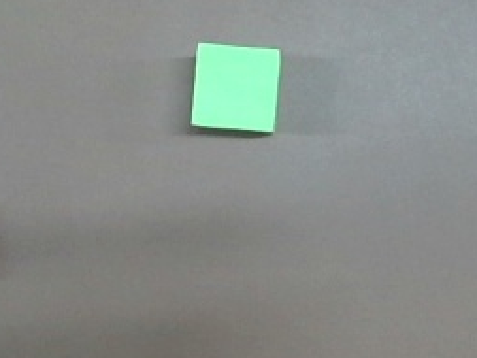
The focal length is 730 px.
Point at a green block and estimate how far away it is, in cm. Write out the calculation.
Position in the image: (238, 89)
Edge pixels: (192, 85), (278, 92)
Apparent span = √((278 - 192)² + (92 - 85)²) = 86 px
Real span ≈ 6.4 cm
Distance from the camera = focal length × real span / apparent span = 730 × 6.4 / 86 = 54.3 cm
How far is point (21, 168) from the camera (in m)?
0.603
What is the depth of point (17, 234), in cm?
61.0
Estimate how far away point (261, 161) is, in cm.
60.3
